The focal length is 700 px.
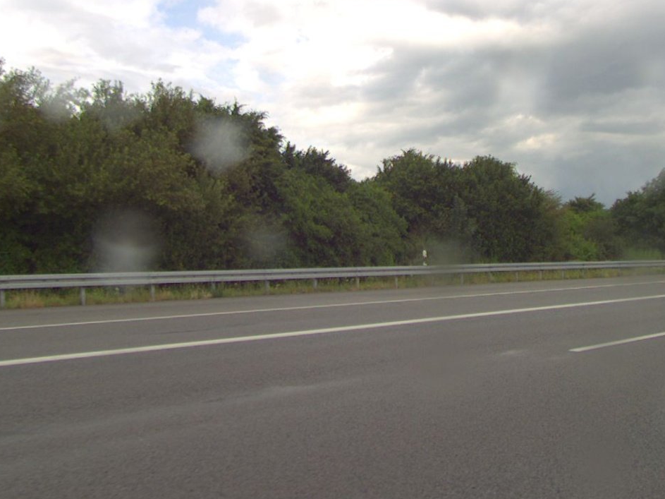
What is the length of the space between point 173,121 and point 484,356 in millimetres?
24346

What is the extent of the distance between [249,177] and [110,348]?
87.4ft

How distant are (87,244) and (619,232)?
59.1 metres

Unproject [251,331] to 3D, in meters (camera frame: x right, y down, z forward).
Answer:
(-1.37, 1.32, 11.75)

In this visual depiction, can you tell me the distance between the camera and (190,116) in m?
31.5

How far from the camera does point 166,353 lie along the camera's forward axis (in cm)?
927

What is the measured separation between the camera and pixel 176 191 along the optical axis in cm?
2690

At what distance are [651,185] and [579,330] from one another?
6285 cm

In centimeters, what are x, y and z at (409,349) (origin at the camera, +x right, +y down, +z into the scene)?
(107, 134, 994)

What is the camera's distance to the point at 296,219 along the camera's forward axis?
3521cm

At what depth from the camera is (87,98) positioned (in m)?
31.7

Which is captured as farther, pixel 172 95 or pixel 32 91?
pixel 172 95

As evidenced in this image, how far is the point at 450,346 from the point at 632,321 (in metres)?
5.45

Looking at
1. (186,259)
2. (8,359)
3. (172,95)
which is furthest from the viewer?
(172,95)

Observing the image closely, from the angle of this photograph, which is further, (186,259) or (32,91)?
(186,259)

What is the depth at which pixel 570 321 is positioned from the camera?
13.6 metres

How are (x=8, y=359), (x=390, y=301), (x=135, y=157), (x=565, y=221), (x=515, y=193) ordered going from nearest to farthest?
(x=8, y=359) → (x=390, y=301) → (x=135, y=157) → (x=515, y=193) → (x=565, y=221)

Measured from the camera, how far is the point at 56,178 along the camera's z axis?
2550 cm

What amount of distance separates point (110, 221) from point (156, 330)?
16329 mm

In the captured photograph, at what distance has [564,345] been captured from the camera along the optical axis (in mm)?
10504

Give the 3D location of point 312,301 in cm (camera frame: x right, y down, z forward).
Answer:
(-54, 127, 1807)

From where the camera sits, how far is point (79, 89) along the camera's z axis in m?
26.6

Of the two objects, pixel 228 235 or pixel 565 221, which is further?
pixel 565 221
